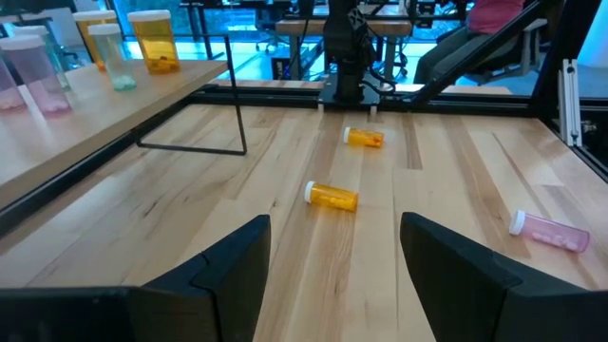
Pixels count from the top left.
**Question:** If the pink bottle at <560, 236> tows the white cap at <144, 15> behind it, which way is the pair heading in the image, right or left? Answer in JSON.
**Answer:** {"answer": "right"}

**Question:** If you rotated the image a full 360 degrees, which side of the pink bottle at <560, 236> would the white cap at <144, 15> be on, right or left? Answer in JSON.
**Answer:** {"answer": "left"}

